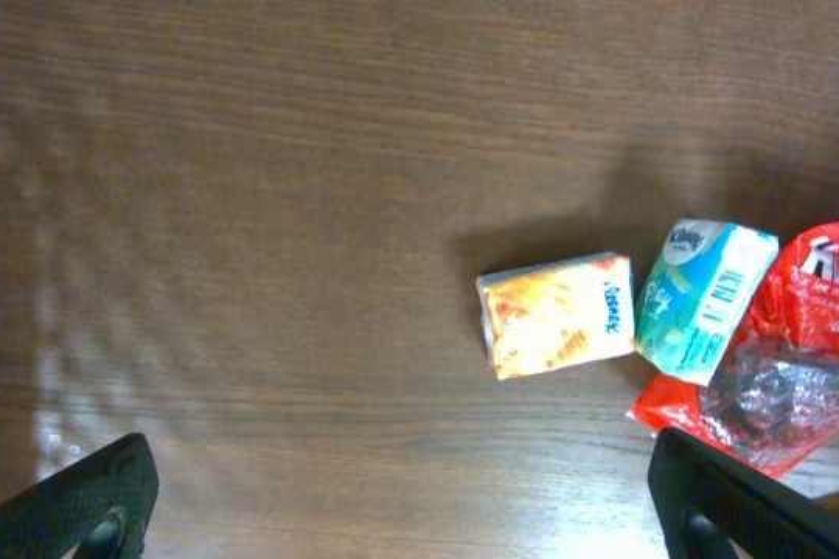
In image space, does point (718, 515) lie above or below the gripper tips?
below
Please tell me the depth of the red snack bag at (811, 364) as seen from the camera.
about 252 mm
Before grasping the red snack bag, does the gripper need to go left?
no
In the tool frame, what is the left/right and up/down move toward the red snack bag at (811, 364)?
right 205 mm and down 77 mm
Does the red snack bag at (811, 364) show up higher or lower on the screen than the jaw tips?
higher
